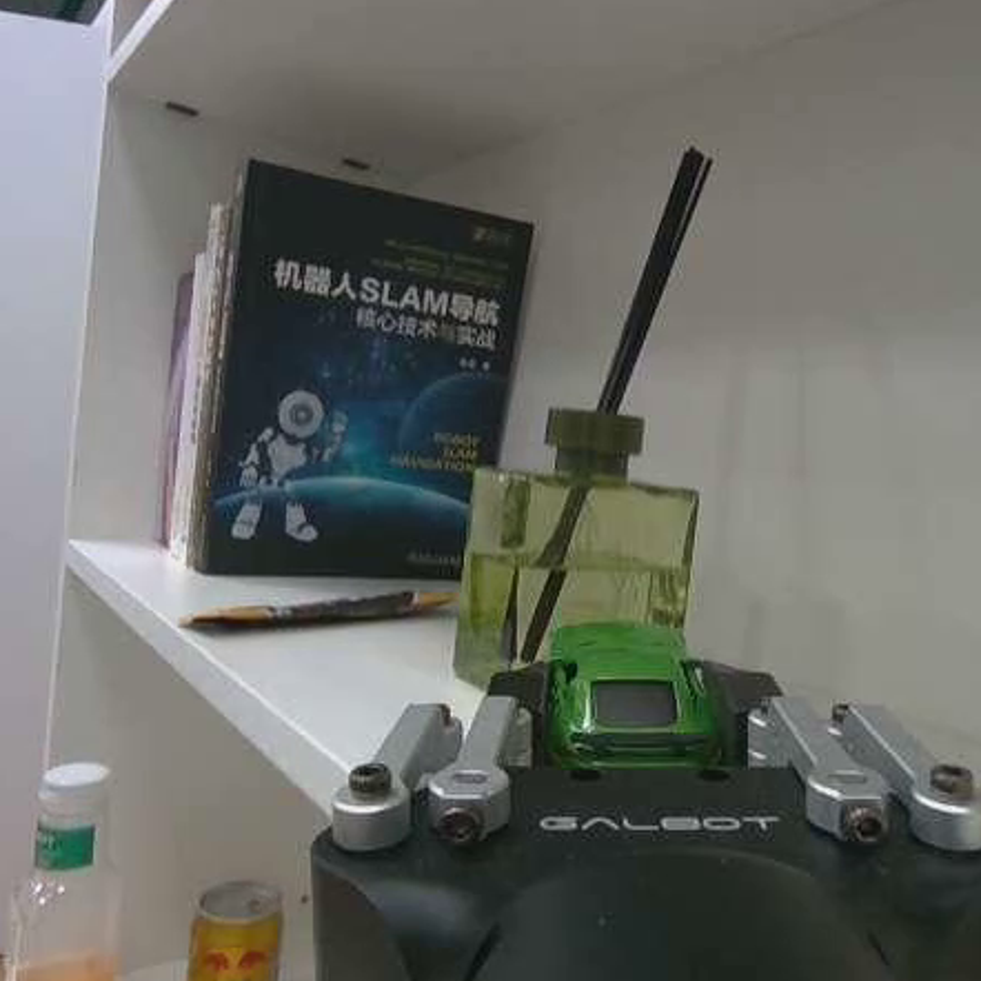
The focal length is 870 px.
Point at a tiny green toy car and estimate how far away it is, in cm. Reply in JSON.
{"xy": [633, 698], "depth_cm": 19.3}
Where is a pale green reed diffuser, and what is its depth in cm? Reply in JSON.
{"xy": [578, 540], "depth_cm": 34.8}
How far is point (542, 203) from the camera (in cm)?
60.6
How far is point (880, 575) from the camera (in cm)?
39.1
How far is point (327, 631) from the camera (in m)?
0.422
